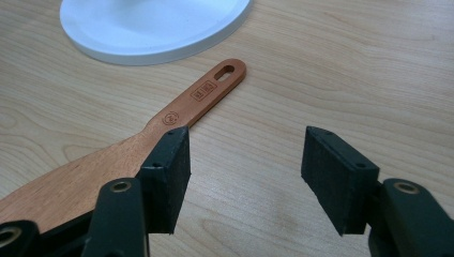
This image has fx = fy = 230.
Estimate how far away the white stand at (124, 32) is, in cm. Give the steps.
Real size ≈ 16.0 cm
Endpoints: (66, 32), (231, 32)
Size in pixels = 231 − 66 = 165 px
Distance = focal length × real size ÷ size in pixels = 230 × 16.0 ÷ 165 = 22.3 cm
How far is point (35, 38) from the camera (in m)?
0.239
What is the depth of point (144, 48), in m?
0.205
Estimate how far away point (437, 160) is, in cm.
14.8
